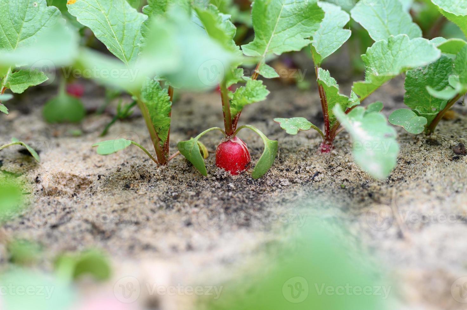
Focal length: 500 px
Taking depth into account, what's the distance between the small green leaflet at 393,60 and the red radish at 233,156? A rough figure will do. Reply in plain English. The distance of the small green leaflet at 393,60 from the red radish at 233,156 is about 12 centimetres.
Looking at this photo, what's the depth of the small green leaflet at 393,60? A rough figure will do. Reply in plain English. The small green leaflet at 393,60 sits 32 centimetres from the camera.
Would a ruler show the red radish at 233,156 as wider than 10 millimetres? yes
